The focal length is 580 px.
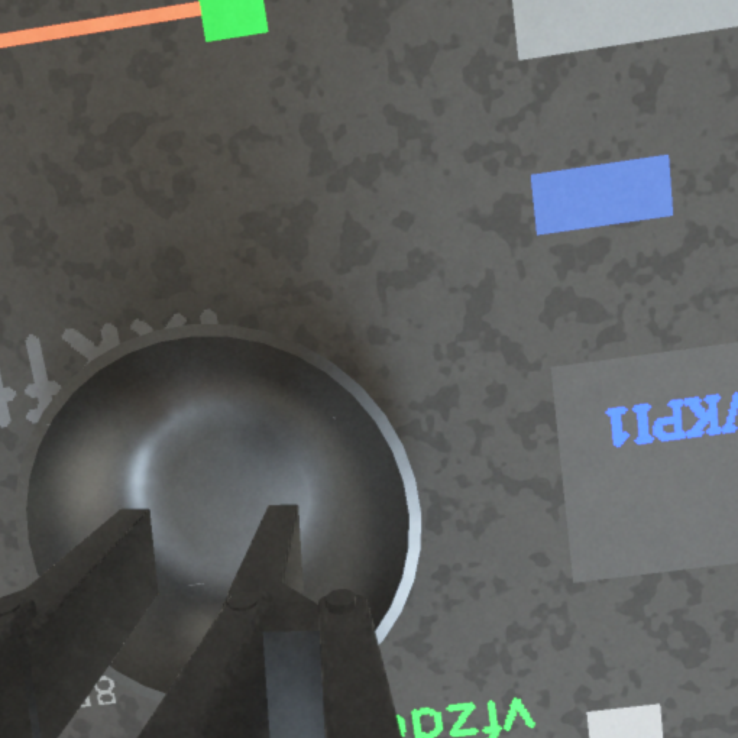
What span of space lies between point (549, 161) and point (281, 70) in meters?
0.078

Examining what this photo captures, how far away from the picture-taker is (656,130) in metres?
0.158

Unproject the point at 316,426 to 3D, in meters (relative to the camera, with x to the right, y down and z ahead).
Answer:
(-0.015, 0.016, 0.169)

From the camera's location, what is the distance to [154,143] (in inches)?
6.48

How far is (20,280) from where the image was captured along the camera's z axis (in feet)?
0.565

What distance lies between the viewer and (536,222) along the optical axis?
163mm

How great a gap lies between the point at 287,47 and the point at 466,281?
0.081 m

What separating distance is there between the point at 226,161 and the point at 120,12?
0.048 m

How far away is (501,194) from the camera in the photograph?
0.533 ft

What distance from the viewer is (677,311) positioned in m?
0.165

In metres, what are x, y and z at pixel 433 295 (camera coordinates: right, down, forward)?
(0.019, -0.021, 0.168)

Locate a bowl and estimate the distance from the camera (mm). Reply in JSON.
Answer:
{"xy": [216, 476], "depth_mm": 174}

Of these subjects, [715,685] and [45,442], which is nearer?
[45,442]

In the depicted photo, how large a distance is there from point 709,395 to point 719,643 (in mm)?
78

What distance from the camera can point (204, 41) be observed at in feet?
0.524

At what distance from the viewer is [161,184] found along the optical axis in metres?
0.166
